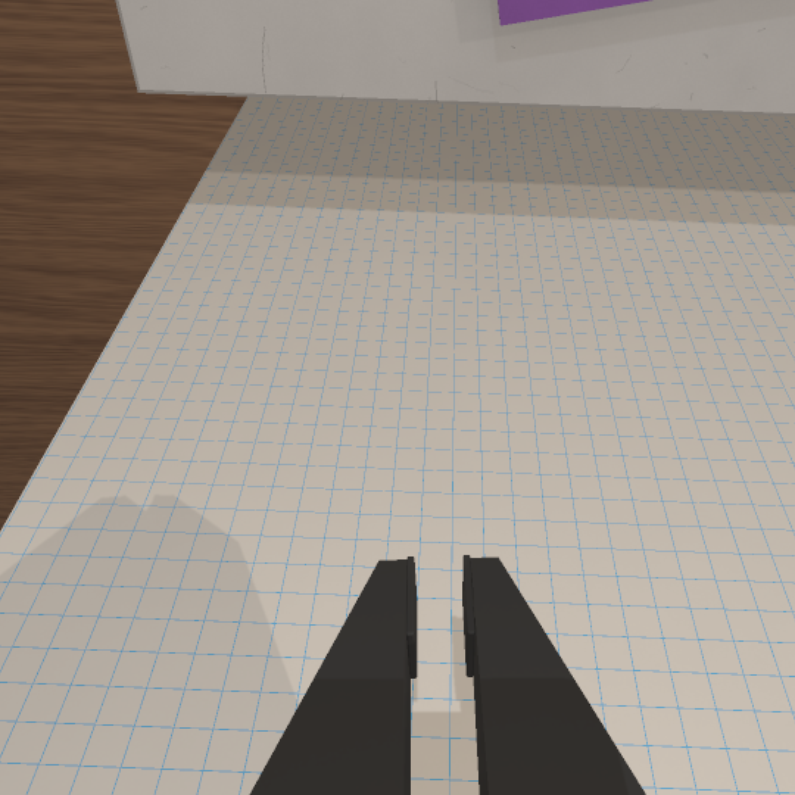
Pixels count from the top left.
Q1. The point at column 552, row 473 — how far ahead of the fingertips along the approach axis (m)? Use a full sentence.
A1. The forward distance from the fingertips along the approach axis to the point at column 552, row 473 is 0.080 metres.

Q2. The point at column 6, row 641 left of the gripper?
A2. Yep

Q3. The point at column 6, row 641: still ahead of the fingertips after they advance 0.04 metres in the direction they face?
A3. Nope

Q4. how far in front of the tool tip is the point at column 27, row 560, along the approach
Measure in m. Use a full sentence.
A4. Only counting the approach direction, the point at column 27, row 560 is forward of the fingertip plane by 0.046 metres.

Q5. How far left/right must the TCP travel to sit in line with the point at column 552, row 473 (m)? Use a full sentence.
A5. Relative to the jaws, the side-to-side position of the point at column 552, row 473 is 0.039 metres to the right.

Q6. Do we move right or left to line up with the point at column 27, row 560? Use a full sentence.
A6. From the hand's current position, the point at column 27, row 560 is to the left.

